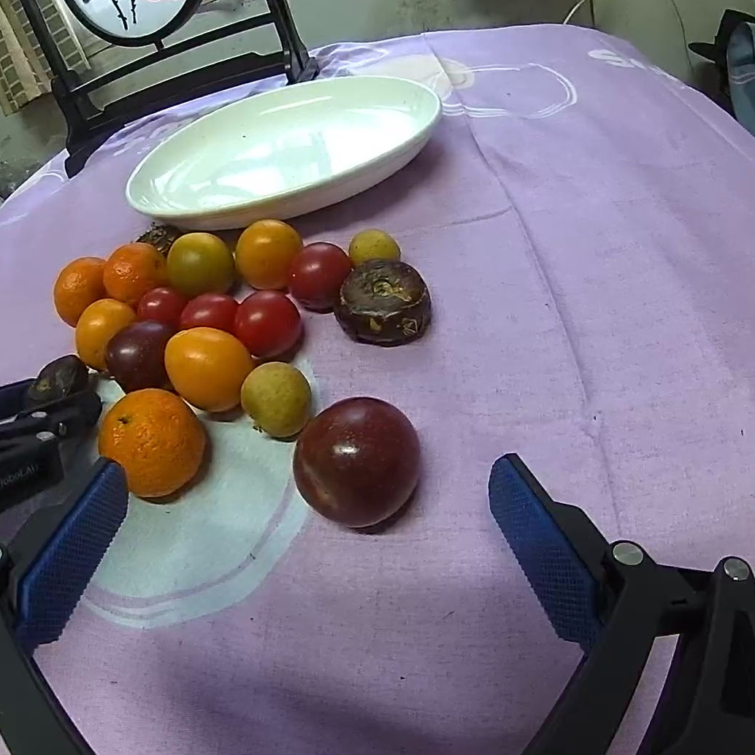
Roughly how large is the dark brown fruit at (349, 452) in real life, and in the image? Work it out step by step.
Physical span ≈ 3.8 cm
Opposite edges: (314, 417), (402, 505)
Span in the image = √((402 - 314)² + (505 - 417)²) = 124 px
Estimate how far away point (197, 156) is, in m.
0.394
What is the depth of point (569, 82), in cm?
32.6
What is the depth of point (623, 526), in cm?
11.0
